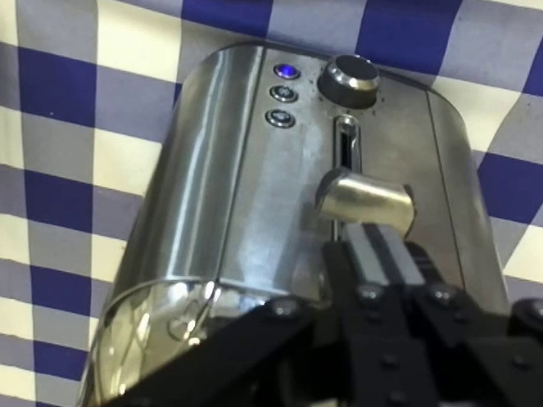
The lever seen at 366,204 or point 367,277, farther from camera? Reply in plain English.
That's the lever seen at 366,204.
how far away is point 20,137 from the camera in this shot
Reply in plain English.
Close to 36 cm.
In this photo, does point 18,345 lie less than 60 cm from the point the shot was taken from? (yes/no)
yes
